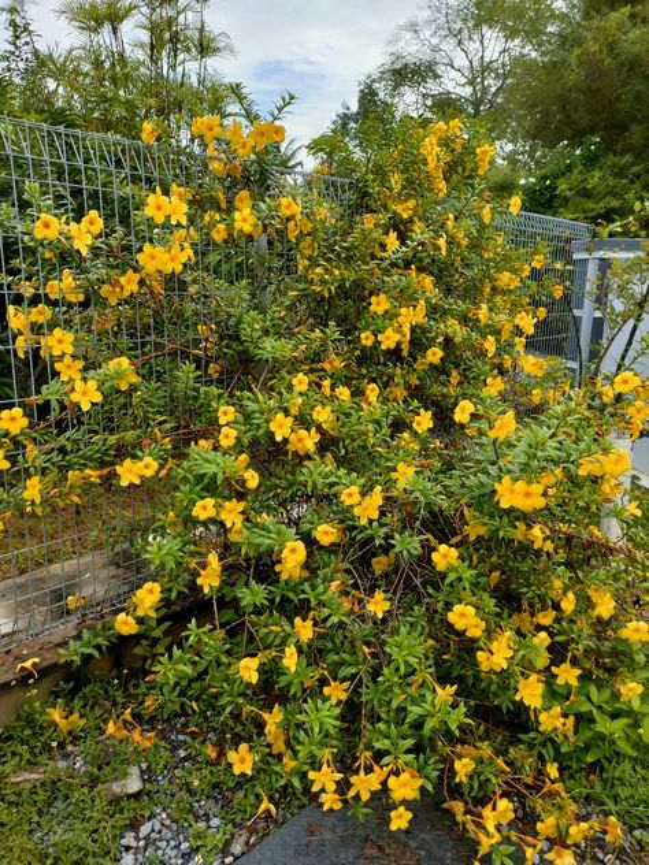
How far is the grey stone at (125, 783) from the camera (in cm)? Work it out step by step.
Edges: (107, 798), (142, 775)
Physical size: about 11.8 cm
Size in the image = sqrt((142 - 107)^2 + (798 - 775)^2) = 42 px
Focal length: about 660 px
Distance from the camera = focal length * physical size / size in the image = 660 * 11.8 / 42 = 185.4 cm
